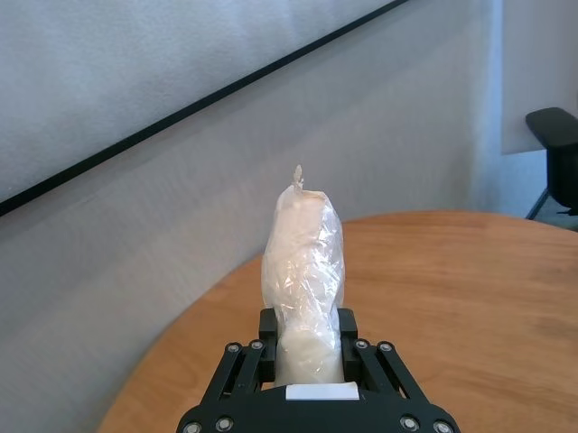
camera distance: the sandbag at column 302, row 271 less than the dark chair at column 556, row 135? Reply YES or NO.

YES

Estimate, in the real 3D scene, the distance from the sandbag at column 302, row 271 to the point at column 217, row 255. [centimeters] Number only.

38.2

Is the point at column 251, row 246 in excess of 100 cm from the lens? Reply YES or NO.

NO

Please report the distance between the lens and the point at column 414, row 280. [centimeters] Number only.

40.6

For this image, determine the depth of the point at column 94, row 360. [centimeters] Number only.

44.7

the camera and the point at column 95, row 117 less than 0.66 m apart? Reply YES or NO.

YES

